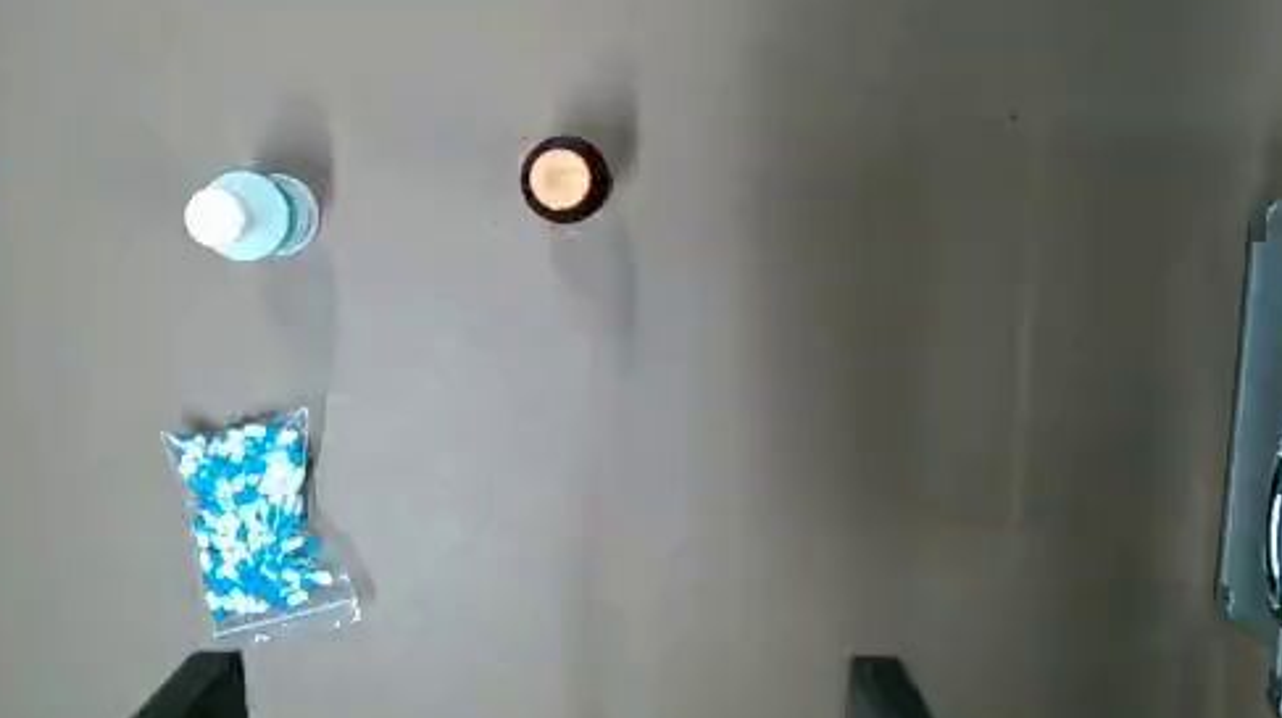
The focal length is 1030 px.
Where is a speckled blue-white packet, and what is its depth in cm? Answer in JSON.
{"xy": [272, 574], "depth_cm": 62.1}
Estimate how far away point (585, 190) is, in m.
0.501
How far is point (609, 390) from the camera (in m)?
0.605
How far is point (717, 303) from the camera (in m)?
0.596
